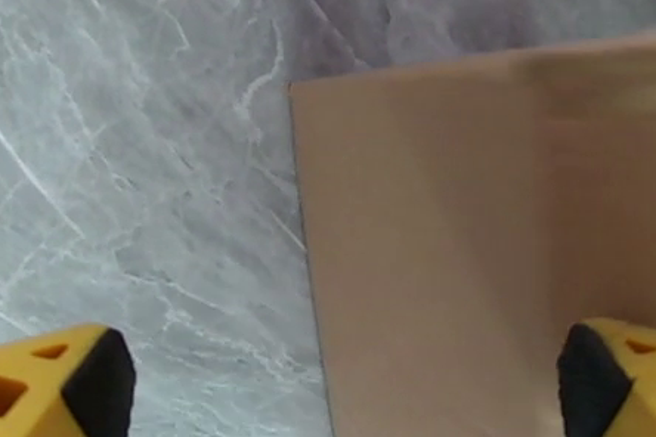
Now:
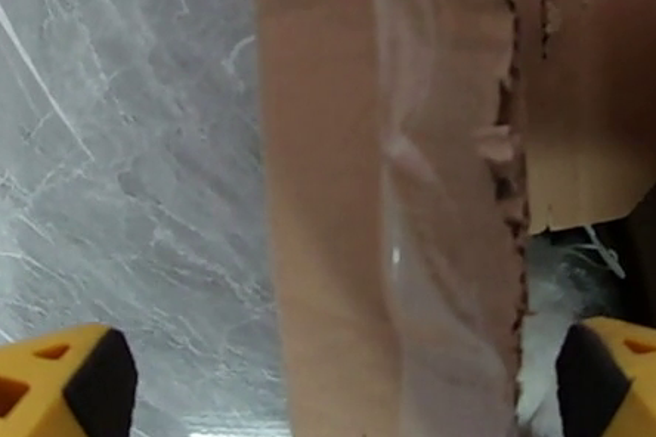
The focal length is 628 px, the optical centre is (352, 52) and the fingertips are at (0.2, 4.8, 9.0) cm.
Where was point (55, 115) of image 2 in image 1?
[28, 184]
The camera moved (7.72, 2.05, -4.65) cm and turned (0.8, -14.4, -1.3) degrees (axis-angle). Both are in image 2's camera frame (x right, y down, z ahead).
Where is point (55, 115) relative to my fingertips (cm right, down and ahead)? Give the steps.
Same point in image 1: (28, 184)
Lens distortion: small
Without the rotation = (28, 184) rotated by (-0.8, 14.4, 1.3) degrees = (205, 176)
Shift in x = 205 - 55 = 150 px
Pixels from centre = 205 - 352 = -147 px
Depth = (focal length * move right - pixels from centre * move ahead) / shift = (628 * 7.72 - (-147) * (-4.65)) / 150 = (4848.16 - 683.55) / 150 = 4164.61 / 150 = 27.8 cm
Right of the camera: about -14.5 cm
Down from the camera: about 3.1 cm
From the fingertips = (right, down, depth) - fingertips = (-14.5, 3.1, 27.8) - (0.2, 4.8, 9.0) = (-14.7, -1.7, 18.8) cm
Would the fingertips close on that exact spot? no
